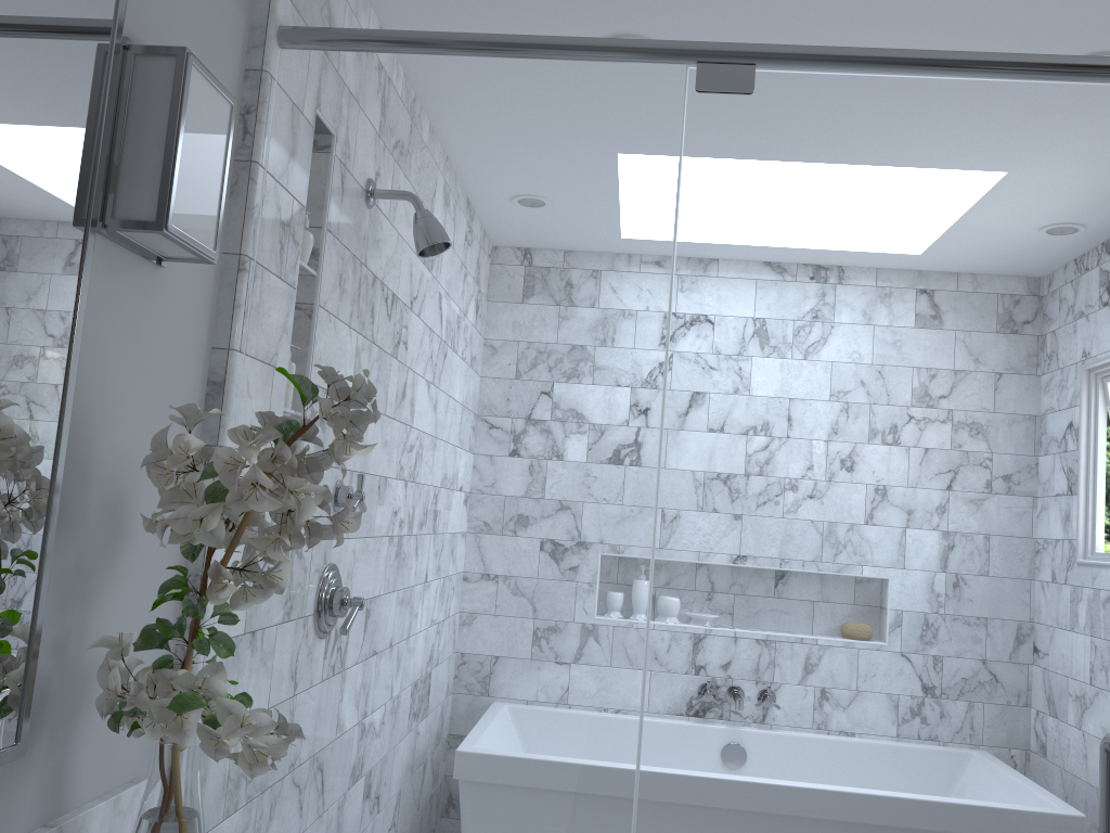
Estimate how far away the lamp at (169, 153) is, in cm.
133.9
